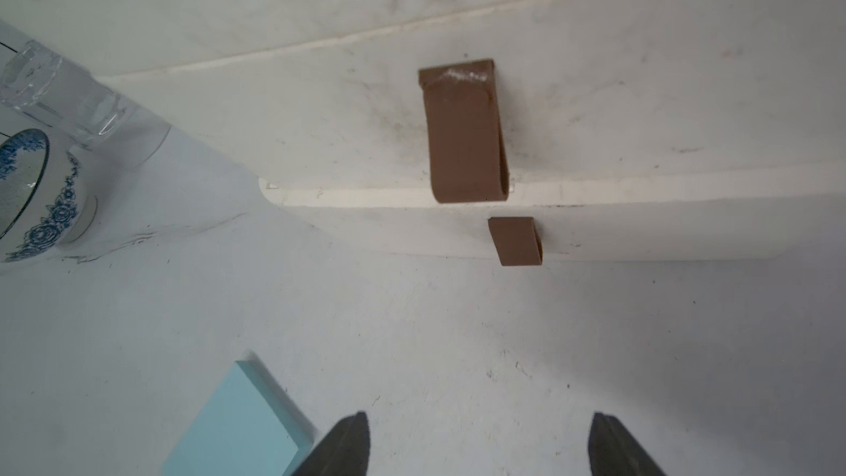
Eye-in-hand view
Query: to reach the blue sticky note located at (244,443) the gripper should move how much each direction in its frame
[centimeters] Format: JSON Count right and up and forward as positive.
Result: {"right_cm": -14.6, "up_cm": -12.4, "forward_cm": 8.2}
